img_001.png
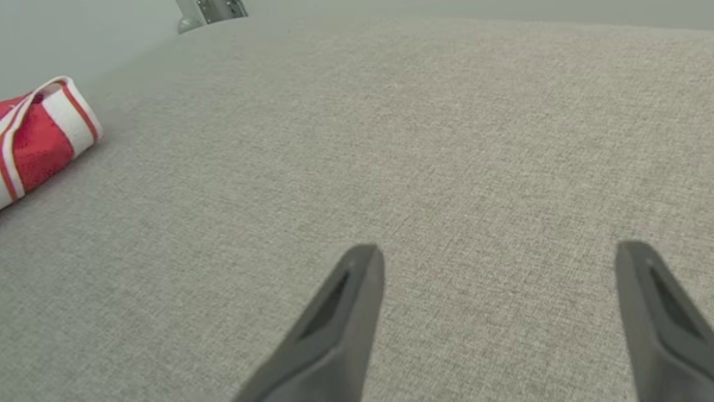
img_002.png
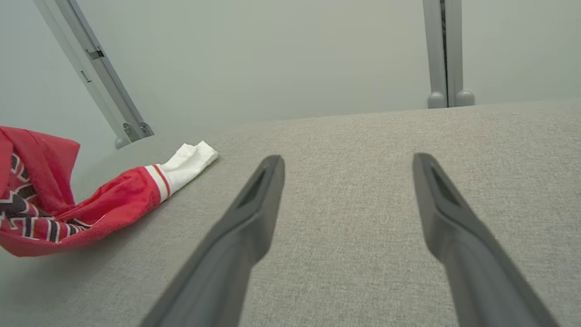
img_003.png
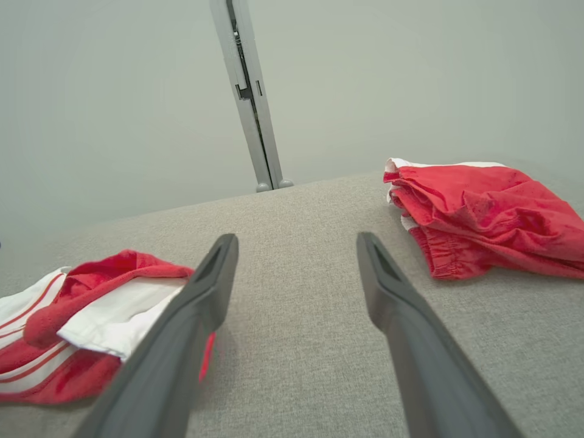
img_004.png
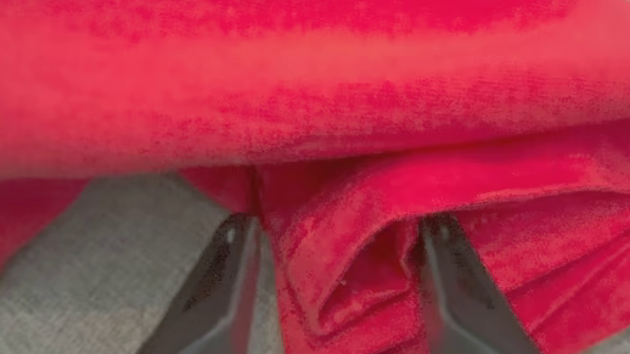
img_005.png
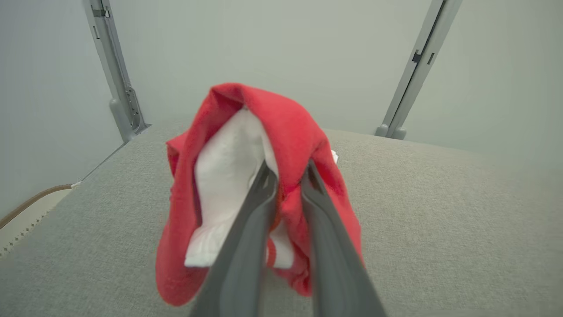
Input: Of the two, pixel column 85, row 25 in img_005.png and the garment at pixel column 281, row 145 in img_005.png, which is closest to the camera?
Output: the garment at pixel column 281, row 145 in img_005.png
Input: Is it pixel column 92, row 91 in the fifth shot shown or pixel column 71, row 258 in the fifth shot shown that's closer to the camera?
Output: pixel column 71, row 258 in the fifth shot shown
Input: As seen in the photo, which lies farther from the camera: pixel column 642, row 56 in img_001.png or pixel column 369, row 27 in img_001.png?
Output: pixel column 369, row 27 in img_001.png
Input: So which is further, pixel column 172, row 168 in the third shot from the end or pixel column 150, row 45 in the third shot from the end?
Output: pixel column 172, row 168 in the third shot from the end
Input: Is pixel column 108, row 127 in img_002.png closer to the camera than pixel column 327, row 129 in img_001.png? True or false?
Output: false
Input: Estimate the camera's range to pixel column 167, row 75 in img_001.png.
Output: approx. 50.6 centimetres
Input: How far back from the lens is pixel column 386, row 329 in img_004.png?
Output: approx. 10.6 centimetres
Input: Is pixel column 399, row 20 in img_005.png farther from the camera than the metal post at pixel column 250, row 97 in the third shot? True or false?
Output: false
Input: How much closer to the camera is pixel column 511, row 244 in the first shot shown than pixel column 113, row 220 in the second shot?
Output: 13.4 centimetres
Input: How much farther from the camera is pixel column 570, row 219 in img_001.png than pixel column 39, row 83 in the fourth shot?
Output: 14.2 centimetres
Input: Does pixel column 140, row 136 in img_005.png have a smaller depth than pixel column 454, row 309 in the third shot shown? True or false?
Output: false
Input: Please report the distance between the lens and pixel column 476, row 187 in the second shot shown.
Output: approx. 27.0 centimetres
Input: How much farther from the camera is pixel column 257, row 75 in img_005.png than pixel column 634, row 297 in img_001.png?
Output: 65.8 centimetres
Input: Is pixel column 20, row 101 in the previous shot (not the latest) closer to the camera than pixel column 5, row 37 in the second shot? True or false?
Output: true
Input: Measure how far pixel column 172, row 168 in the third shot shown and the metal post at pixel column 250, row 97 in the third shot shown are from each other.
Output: approx. 29.4 centimetres
